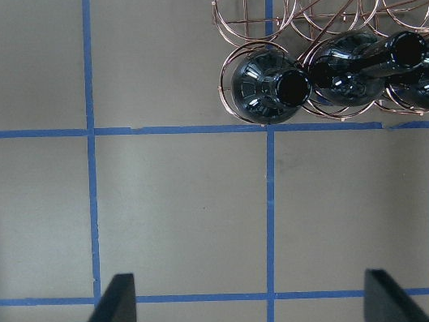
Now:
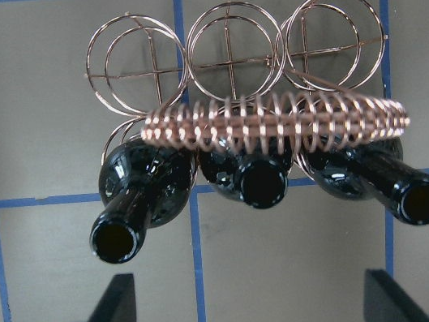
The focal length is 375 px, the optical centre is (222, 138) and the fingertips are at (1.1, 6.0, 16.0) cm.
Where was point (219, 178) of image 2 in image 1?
[333, 83]
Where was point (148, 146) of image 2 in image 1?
[272, 53]
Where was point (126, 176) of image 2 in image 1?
[260, 75]
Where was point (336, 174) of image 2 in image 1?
[427, 85]
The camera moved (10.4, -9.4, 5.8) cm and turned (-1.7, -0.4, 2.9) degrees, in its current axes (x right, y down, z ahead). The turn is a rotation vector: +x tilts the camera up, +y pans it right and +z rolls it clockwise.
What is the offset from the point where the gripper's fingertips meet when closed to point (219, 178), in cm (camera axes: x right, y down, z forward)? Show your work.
In image 1: (333, 83)
Lens distortion: small
Without the rotation = (333, 83) rotated by (1.7, 0.4, -2.9) degrees = (333, 66)
Shift in x = 333 - 219 = 114 px
Pixels from centre = 333 - 222 = 111 px
Depth = (focal length * move right - pixels from centre * move ahead) / shift = (375 * 10.4 - 111 * 5.8) / 114 = (3900 - 643.8) / 114 = 3256.2 / 114 = 28.6 cm
Right of the camera = (x - centre x) * depth / focal length = (219 - 222) * 28.6 / 375 = -0.2 cm
Down from the camera = (y - centre y) * depth / focal length = (178 - 138) * 28.6 / 375 = 3.1 cm
From the fingertips = (right, down, depth) - fingertips = (-0.2, 3.1, 28.6) - (1.1, 6.0, 16.0) = (-1.3, -2.9, 12.6) cm
Between the fingers? no
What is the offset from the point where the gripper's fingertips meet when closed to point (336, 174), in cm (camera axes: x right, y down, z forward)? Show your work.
In image 1: (427, 85)
Lens distortion: small
Without the rotation = (427, 85) rotated by (1.7, 0.4, -2.9) degrees = (428, 63)
Shift in y = 63 - 174 = -111 px
Pixels from centre = 63 - 138 = -75 px
Depth = (focal length * move down - pixels from centre * move ahead) / shift = (375 * (-9.4) - (-75) * 5.8) / (-111) = (-3525 - (-435)) / (-111) = -3090 / (-111) = 27.8 cm
Right of the camera = (x - centre x) * depth / focal length = (336 - 222) * 27.8 / 375 = 8.5 cm
Down from the camera = (y - centre y) * depth / focal length = (174 - 138) * 27.8 / 375 = 2.7 cm
From the fingertips = (right, down, depth) - fingertips = (8.5, 2.7, 27.8) - (1.1, 6.0, 16.0) = (7.4, -3.3, 11.8) cm
Between the fingers? no
